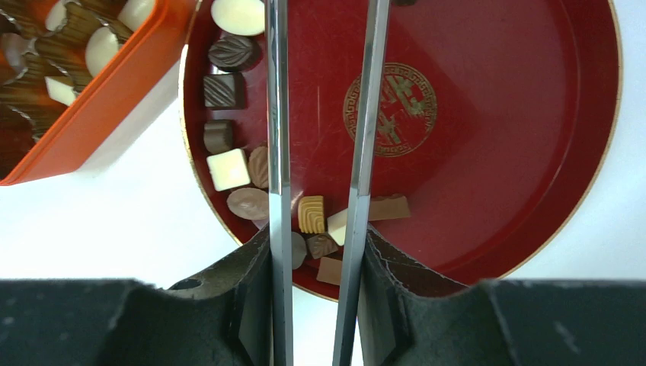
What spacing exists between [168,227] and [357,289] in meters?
0.223

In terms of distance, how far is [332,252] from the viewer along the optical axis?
0.260 meters

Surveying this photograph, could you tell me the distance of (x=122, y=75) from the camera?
20.9cm

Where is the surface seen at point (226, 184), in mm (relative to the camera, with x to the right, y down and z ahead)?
(-71, 1, 247)

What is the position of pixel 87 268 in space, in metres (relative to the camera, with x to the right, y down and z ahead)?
(-0.206, 0.074, 0.289)

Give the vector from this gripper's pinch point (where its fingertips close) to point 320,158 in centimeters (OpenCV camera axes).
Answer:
(0.1, -3.6, 10.7)

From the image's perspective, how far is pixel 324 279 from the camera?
0.854 ft

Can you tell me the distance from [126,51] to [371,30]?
0.567 ft

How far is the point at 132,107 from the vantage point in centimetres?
25.6

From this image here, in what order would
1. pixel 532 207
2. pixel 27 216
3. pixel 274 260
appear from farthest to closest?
pixel 27 216 → pixel 532 207 → pixel 274 260

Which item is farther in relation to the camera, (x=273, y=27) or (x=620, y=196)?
(x=620, y=196)

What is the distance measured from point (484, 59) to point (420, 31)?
0.169 feet

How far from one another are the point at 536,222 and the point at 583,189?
3.8cm

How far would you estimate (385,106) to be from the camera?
0.247 m

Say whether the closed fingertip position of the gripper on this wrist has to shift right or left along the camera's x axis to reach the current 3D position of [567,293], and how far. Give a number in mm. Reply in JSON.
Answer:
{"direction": "right", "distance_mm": 27}

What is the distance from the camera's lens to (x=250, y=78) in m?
0.245

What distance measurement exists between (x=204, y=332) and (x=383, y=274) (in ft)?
0.147

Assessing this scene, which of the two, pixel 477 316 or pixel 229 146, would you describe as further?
pixel 229 146

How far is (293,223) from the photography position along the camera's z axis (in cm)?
25.7

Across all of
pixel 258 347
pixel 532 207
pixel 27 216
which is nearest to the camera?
pixel 258 347

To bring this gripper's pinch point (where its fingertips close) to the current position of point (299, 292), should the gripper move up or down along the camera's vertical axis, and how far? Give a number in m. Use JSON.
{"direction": "down", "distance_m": 0.077}

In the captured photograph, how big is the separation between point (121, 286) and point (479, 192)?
0.880 feet

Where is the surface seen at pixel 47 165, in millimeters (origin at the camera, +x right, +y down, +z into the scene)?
(-194, -13, 231)

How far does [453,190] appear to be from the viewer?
0.851 ft

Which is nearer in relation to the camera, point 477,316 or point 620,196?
point 477,316

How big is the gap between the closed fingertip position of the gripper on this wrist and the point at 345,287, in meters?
0.048

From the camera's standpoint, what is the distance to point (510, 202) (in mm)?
259
